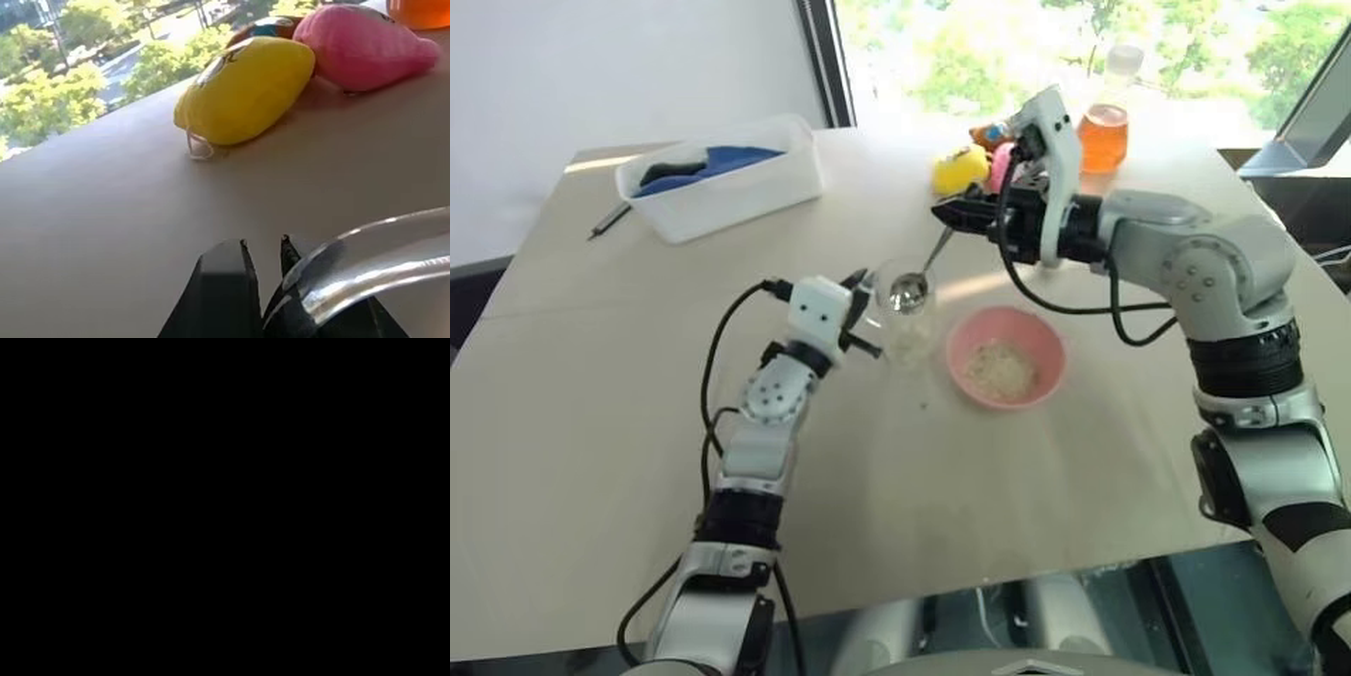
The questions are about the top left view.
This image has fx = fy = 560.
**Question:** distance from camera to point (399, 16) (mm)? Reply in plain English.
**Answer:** Looking through the camera, point (399, 16) is about 497 millimeters away.

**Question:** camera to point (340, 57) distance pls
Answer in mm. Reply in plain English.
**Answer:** Point (340, 57) appears at a camera distance of 381 millimeters.

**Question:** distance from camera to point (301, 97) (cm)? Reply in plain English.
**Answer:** Point (301, 97) sits 42 centimeters from the camera.

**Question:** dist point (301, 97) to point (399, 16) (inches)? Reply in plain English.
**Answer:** The distance from point (301, 97) to point (399, 16) is 6 inches.

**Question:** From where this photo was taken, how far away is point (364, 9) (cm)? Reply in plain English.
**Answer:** Seen from the camera, point (364, 9) lies at a depth of 38 centimeters.

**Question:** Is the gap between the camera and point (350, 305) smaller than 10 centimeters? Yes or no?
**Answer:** yes

